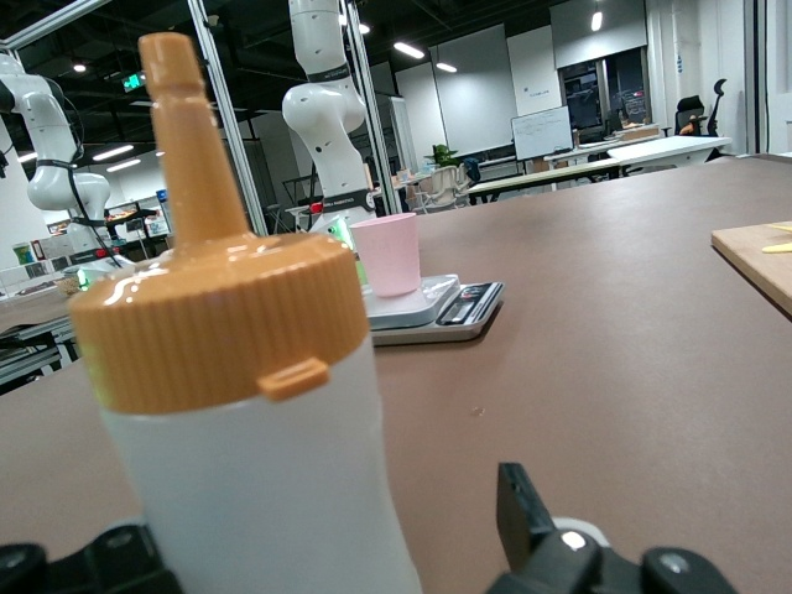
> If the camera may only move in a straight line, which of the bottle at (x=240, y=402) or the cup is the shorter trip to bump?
the bottle
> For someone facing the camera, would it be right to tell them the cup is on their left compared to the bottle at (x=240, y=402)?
yes
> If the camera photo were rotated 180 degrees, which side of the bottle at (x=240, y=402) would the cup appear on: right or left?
left
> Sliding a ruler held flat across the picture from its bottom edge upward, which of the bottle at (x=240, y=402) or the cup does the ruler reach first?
the bottle
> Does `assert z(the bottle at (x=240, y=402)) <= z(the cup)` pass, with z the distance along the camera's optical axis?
yes
